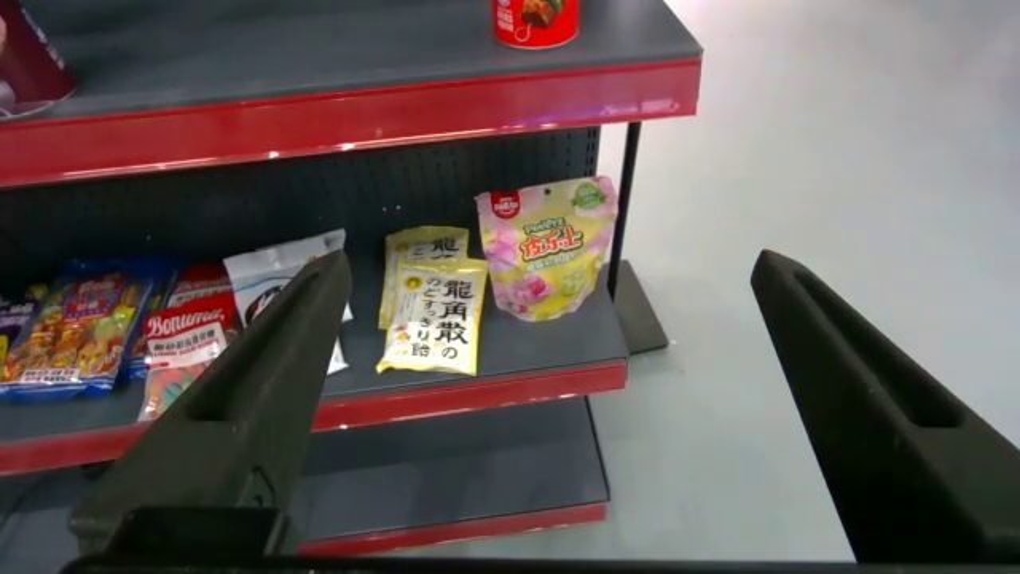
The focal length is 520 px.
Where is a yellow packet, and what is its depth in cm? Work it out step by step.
Location: (440, 286)
Edge pixels: (394, 312), (478, 321)
Apparent span = sqrt((478 - 394)^2 + (321 - 312)^2) = 84 px
Real span ≈ 11.9 cm
Depth = focal length * real span / apparent span = 520 * 11.9 / 84 = 73.7 cm
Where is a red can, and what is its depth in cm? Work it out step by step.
Location: (553, 26)
Edge pixels: (494, 24), (579, 24)
Apparent span = 579 - 494 = 85 px
Real span ≈ 6.3 cm
Depth = focal length * real span / apparent span = 520 * 6.3 / 85 = 38.5 cm
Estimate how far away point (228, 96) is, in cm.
36.0
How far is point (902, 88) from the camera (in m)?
1.985
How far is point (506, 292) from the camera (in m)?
0.724
